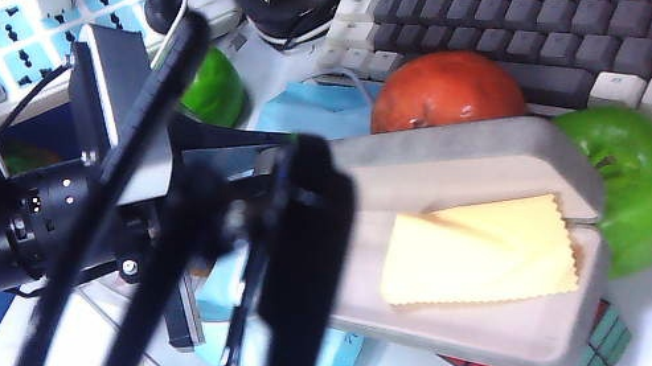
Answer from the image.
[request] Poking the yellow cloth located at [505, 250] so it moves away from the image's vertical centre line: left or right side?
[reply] Left.
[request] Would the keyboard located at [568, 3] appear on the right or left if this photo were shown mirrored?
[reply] Left.
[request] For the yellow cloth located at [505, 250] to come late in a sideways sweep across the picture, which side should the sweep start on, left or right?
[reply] Left.
